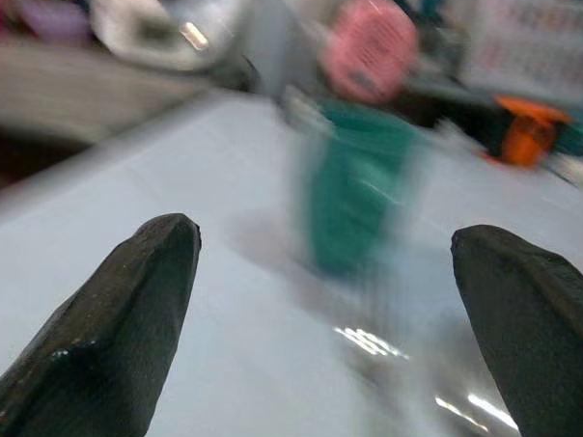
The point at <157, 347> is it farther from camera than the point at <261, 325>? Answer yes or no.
No
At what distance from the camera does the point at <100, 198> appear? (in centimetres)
29.4 cm
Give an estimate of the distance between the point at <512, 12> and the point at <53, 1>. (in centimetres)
98.8 cm
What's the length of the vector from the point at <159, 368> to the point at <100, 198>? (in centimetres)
25.3 cm
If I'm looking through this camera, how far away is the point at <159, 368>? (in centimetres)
7.5 cm
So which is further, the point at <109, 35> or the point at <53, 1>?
The point at <53, 1>
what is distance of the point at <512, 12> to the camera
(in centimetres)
58.5 cm
